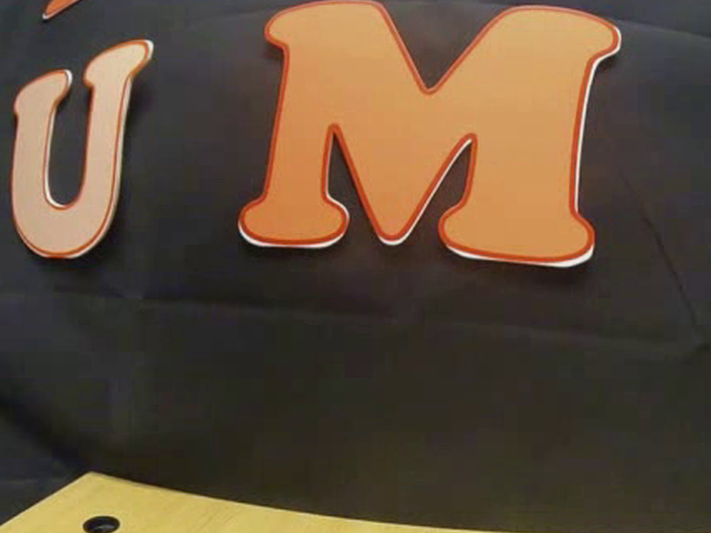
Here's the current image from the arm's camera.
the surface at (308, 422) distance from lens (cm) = 58.5
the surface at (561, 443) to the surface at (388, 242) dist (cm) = 30.5
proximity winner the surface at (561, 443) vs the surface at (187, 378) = surface at (561, 443)
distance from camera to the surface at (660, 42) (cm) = 42.5
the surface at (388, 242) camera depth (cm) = 52.0
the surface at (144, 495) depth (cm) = 66.4
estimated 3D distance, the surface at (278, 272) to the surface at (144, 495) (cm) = 42.8
